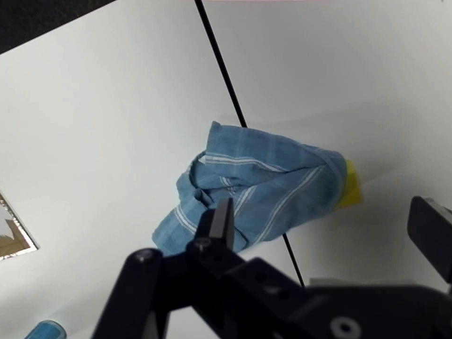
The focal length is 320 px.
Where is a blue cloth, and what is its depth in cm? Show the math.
Position in the image: (278, 174)
Opposite edges: (176, 183), (313, 218)
Apparent size = sqrt((313 - 176)^2 + (218 - 183)^2) = 141 px
Physical size: about 21.4 cm
Distance from the camera = focal length * physical size / apparent size = 320 * 21.4 / 141 = 48.6 cm
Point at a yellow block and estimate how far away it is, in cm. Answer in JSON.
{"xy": [352, 192], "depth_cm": 46.0}
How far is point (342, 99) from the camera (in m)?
0.461
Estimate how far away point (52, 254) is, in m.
0.634
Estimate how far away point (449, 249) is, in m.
0.128
